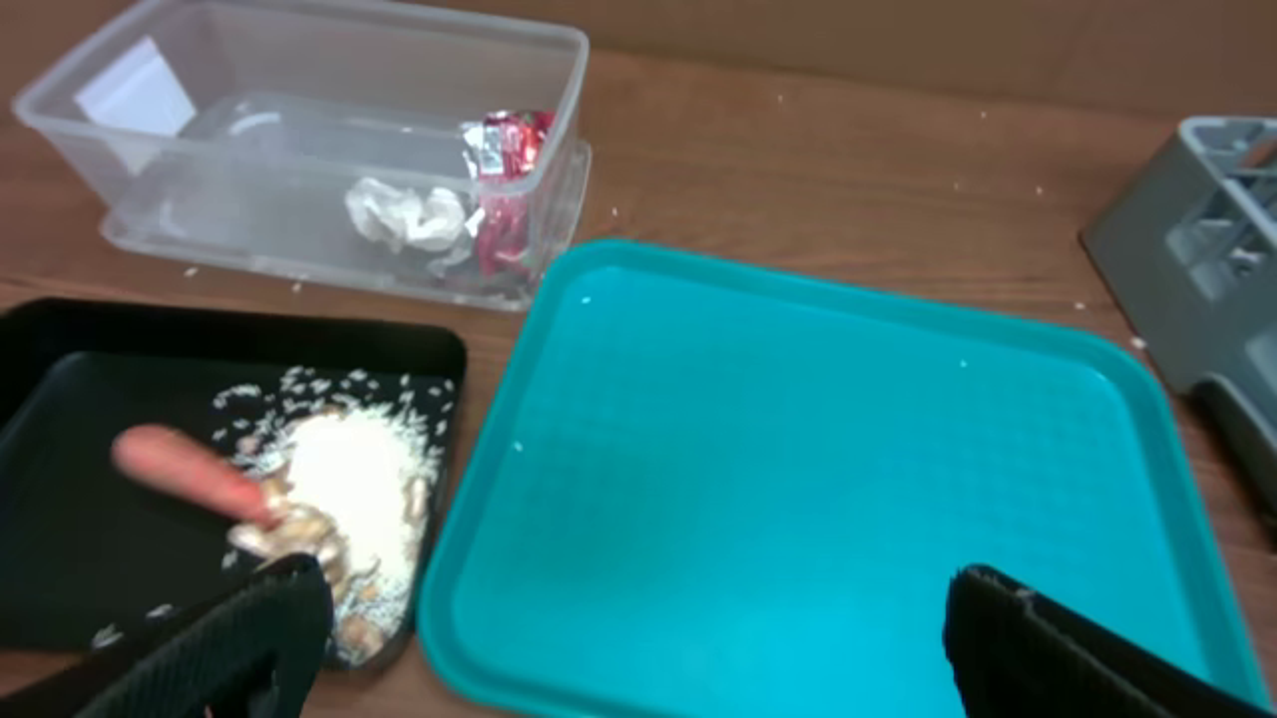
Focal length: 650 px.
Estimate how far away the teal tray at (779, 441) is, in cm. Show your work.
Physical span ≈ 42.0 cm
Edge pixels: (466, 478), (1192, 481)
Span in the image = sqrt((1192 - 466)^2 + (481 - 478)^2) = 726 px
Distance = focal length * physical span / span in the image = 650 * 42.0 / 726 = 37.6 cm
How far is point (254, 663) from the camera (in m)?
0.078
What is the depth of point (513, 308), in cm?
43.8
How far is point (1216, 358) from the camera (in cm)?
40.9
